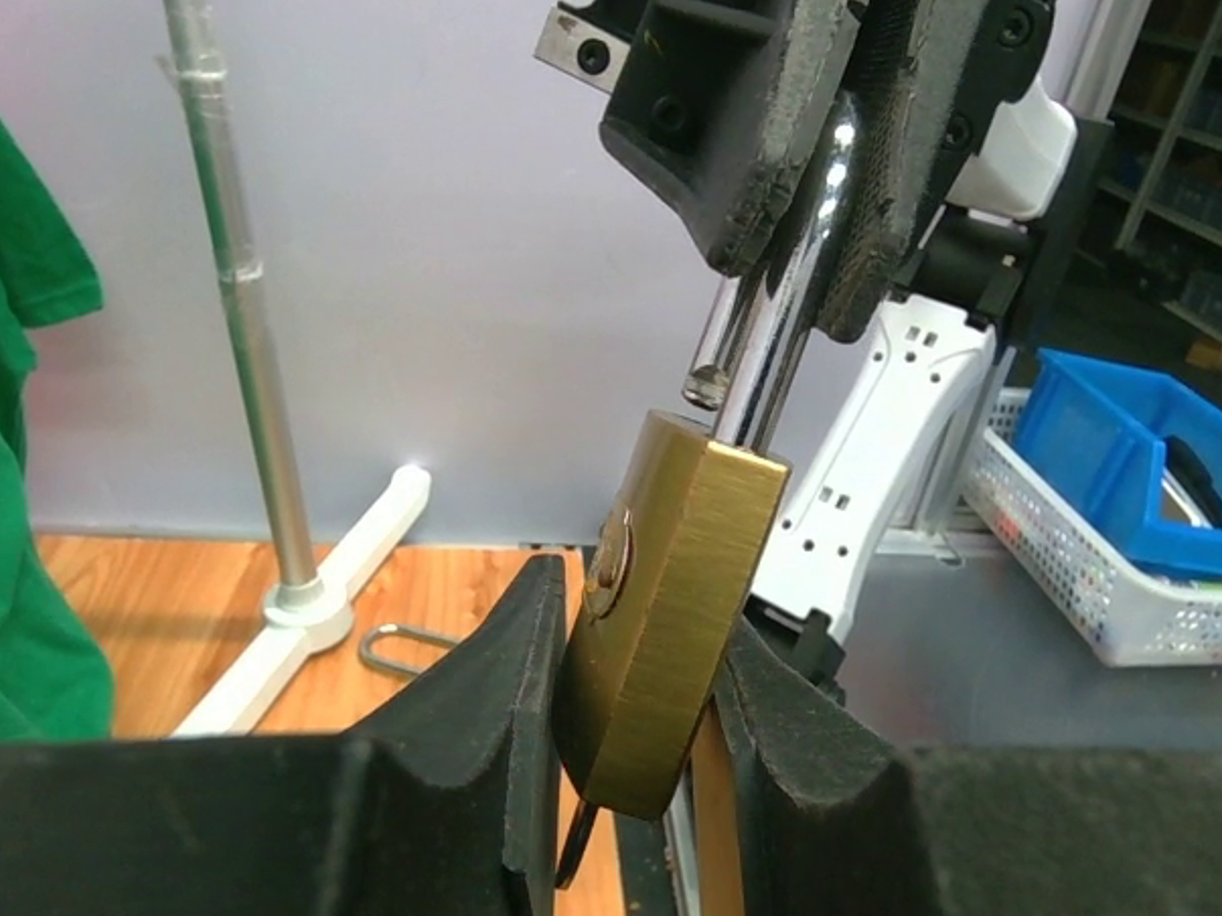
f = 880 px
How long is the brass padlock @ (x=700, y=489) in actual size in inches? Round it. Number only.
2
